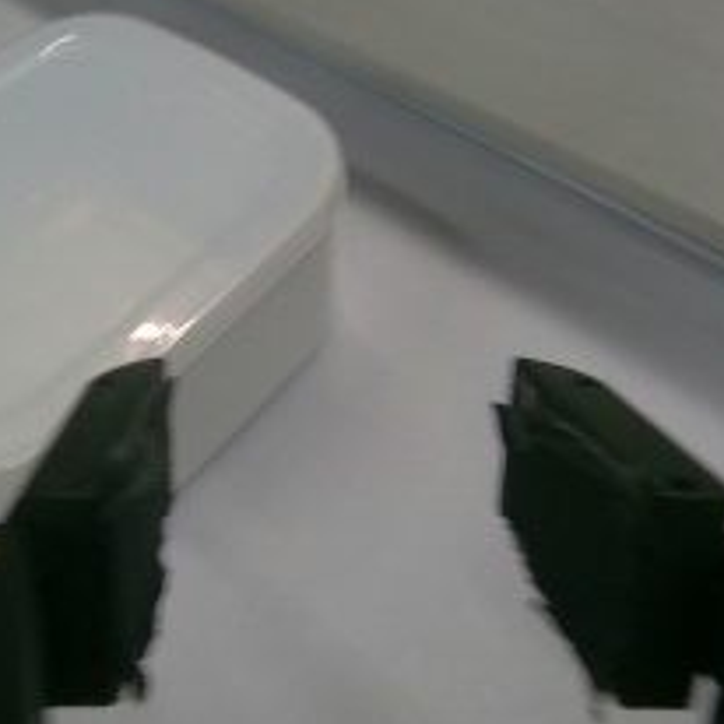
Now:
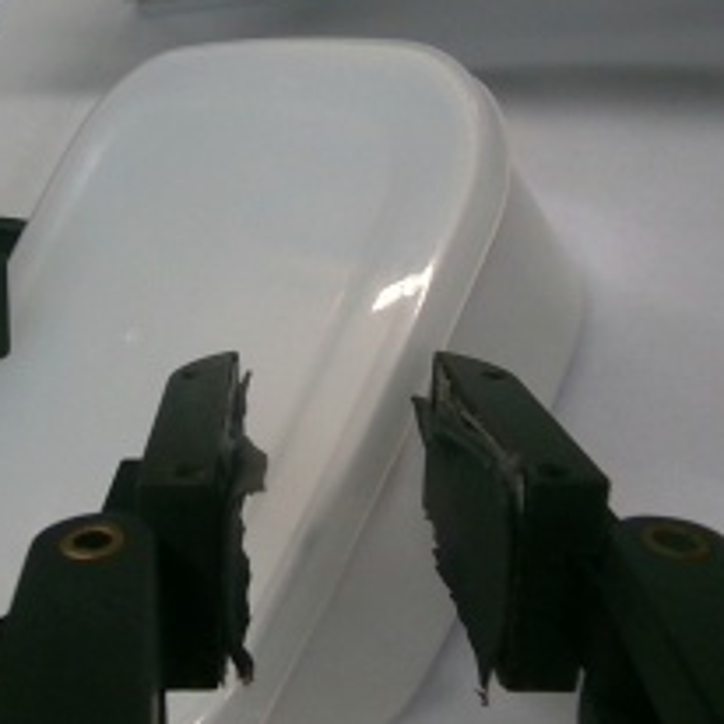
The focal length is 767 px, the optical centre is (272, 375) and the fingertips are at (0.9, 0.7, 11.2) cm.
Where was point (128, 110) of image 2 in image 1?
[67, 43]
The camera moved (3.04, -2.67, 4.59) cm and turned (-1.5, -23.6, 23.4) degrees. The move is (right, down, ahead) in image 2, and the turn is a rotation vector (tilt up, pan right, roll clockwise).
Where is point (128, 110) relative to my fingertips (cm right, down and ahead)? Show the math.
Match in image 1: (67, 43)
Lens distortion: small
Without the rotation = (67, 43) rotated by (1.5, 23.6, -23.4) degrees = (265, 80)
Parallax in x = 265 - 128 = 137 px
Pixels from centre = 265 - 272 = -7 px
Depth = (focal length * move right - pixels from centre * move ahead) / parallax = (767 * 3.04 - (-7) * 4.59) / 137 = (2331.68 - (-32.13)) / 137 = 2363.81 / 137 = 17.3 cm
Right of the camera = (x - centre x) * depth / focal length = (128 - 272) * 17.3 / 767 = -3.2 cm
Down from the camera = (y - centre y) * depth / focal length = (110 - 375) * 17.3 / 767 = -6.0 cm
From the fingertips = (right, down, depth) - fingertips = (-3.2, -6.0, 17.3) - (0.9, 0.7, 11.2) = (-4.1, -6.7, 6.1) cm
If I closed now, would that point be between the fingertips? no
